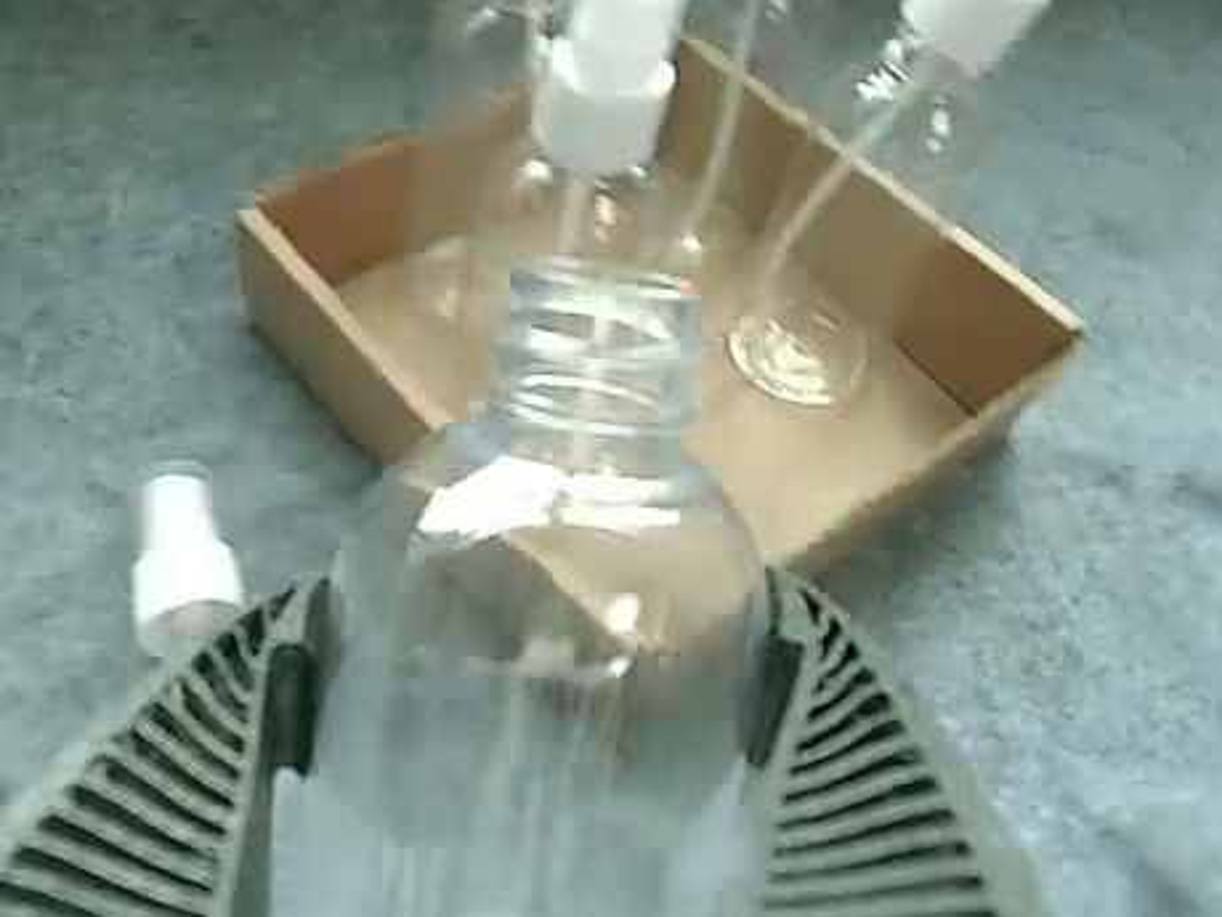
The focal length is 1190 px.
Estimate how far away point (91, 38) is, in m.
0.399
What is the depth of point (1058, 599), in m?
0.293
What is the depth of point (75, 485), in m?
0.288
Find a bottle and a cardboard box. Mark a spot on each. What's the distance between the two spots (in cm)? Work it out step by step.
Bottle: pixel (848, 253), depth ≈ 29.3 cm
Cardboard box: pixel (819, 474), depth ≈ 30.9 cm
Difference in the image plane ≈ 5.5 cm
Depth difference = 30.9 - 29.3 = 1.6 cm
Total distance = √(difference in the image plane² + depth difference²) = √(5.5² + 1.6²) = 5.7 cm
